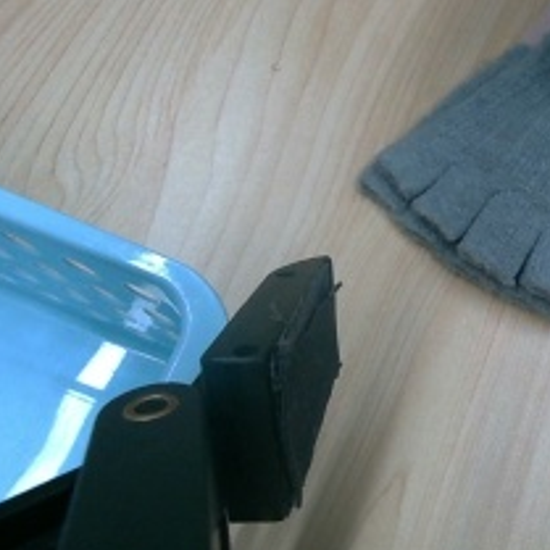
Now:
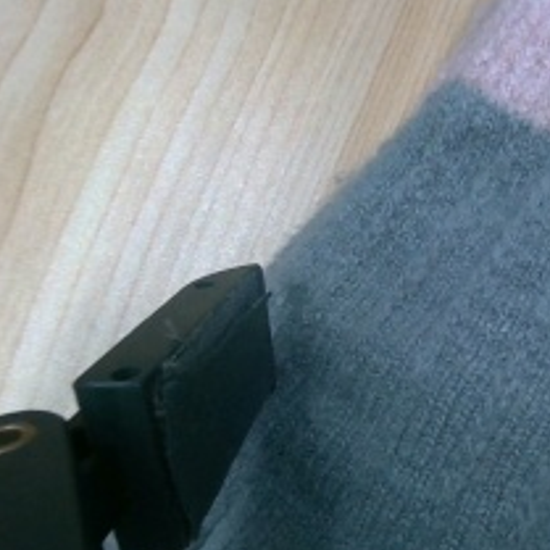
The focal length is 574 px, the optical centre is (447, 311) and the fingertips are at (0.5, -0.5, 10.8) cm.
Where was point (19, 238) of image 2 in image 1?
[323, 62]
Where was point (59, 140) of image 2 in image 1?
[339, 22]
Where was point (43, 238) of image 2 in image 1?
[334, 64]
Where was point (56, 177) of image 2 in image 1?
[339, 38]
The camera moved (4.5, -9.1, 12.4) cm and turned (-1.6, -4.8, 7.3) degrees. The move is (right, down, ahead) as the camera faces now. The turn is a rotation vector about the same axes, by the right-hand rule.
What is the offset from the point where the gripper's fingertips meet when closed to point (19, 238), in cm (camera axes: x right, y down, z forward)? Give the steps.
In image 1: (323, 62)
Lens distortion: small
With the camera's turn undone = (323, 62) rotated by (1.6, 4.8, -7.3) degrees = (340, 62)
Shift in x = 340 - 19 = 321 px
Pixels from centre = 340 - 447 = -107 px
Depth = (focal length * move right - pixels from centre * move ahead) / shift = (574 * 4.5 - (-107) * 12.4) / 321 = (2583 - (-1326.8)) / 321 = 3909.8 / 321 = 12.2 cm
Right of the camera = (x - centre x) * depth / focal length = (19 - 447) * 12.2 / 574 = -9.1 cm
Down from the camera = (y - centre y) * depth / focal length = (238 - 311) * 12.2 / 574 = -1.6 cm
From the fingertips = (right, down, depth) - fingertips = (-9.1, -1.6, 12.2) - (0.5, -0.5, 10.8) = (-9.6, -1.1, 1.4) cm
Would closing now pinch that exact spot? no
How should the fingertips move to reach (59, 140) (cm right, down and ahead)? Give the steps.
In image 1: (339, 22)
Lens distortion: small
With the camera's turn undone = (339, 22) rotated by (1.6, 4.8, -7.3) degrees = (350, 19)
Shift in x = 350 - 59 = 291 px
Pixels from centre = 350 - 447 = -97 px
Depth = (focal length * move right - pixels from centre * move ahead) / shift = (574 * 4.5 - (-97) * 12.4) / 291 = (2583 - (-1202.8)) / 291 = 3785.8 / 291 = 13.0 cm
Right of the camera = (x - centre x) * depth / focal length = (59 - 447) * 13.0 / 574 = -8.8 cm
Down from the camera = (y - centre y) * depth / focal length = (140 - 311) * 13.0 / 574 = -3.9 cm
From the fingertips = (right, down, depth) - fingertips = (-8.8, -3.9, 13.0) - (0.5, -0.5, 10.8) = (-9.3, -3.4, 2.2) cm
Would closing now pinch that exact spot? no
